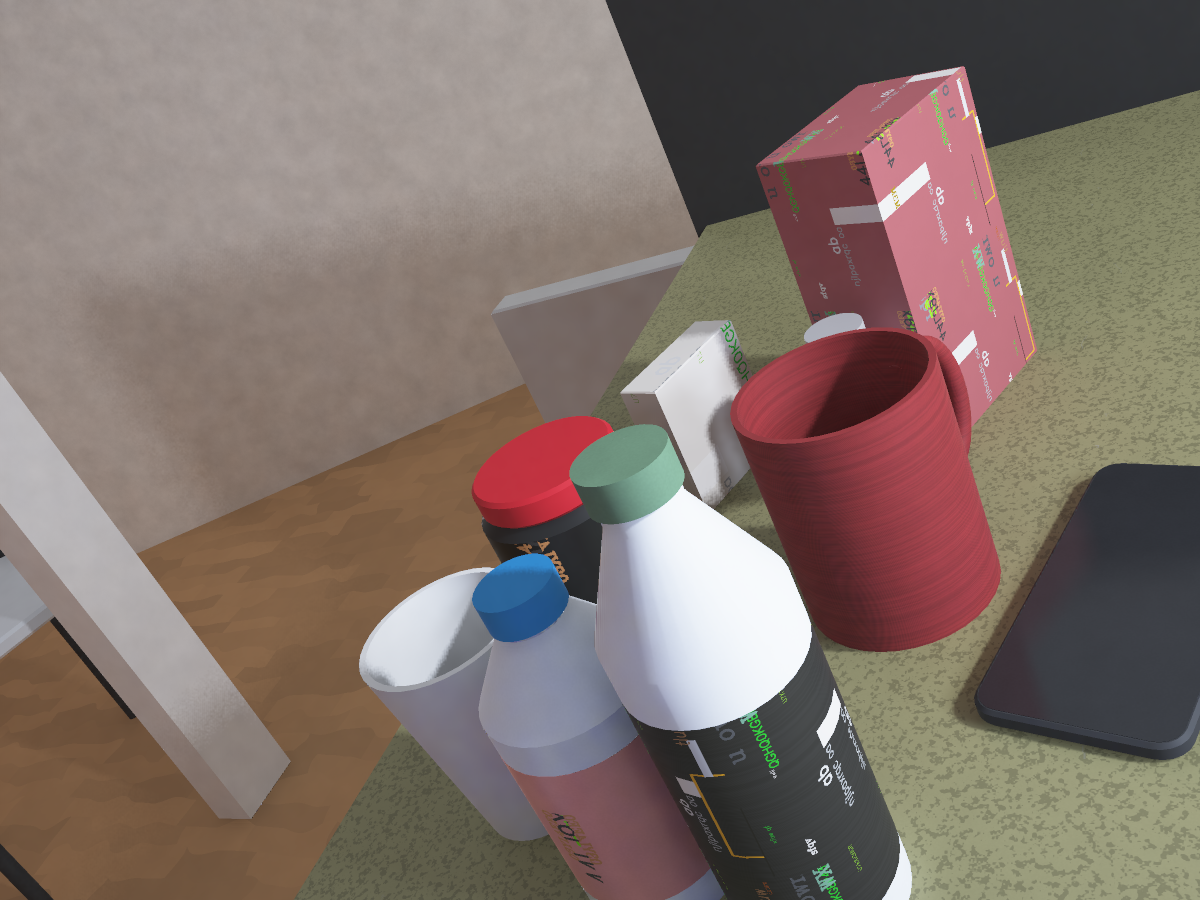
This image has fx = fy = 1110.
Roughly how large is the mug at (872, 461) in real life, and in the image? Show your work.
Real span ≈ 14.0 cm
Edge pixels: (822, 338), (944, 636)
Apparent span = √((944 − 822)² + (636 − 338)²) = 322 px
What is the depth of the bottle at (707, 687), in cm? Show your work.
Real span ≈ 6.1 cm
Edge pixels: (631, 720), (818, 641)
Apparent span = √((818 − 631)² + (720 − 641)²) = 203 px
Distance = focal length × real span / apparent span = 1110 × 6.1 / 203 = 33.4 cm
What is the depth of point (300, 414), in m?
3.120
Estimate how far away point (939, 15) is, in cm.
88.2
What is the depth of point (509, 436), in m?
2.885
